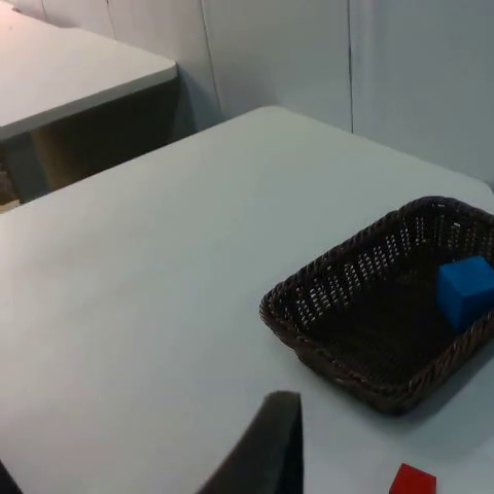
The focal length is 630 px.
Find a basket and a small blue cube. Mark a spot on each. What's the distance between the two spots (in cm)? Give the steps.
Basket: at (357, 313), depth ~ 67.7 cm
Small blue cube: at (469, 287), depth ~ 62.0 cm
Offset in the image plane ~ 11.2 cm
Depth offset = 67.7 - 62.0 = 5.7 cm
Distance = sqrt(offset in the image plane**2 + depth offset**2) = sqrt(11.2**2 + 5.7**2) = 12.6 cm
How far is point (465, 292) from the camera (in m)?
0.614
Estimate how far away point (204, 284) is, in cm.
75.2
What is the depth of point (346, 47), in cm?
98.3
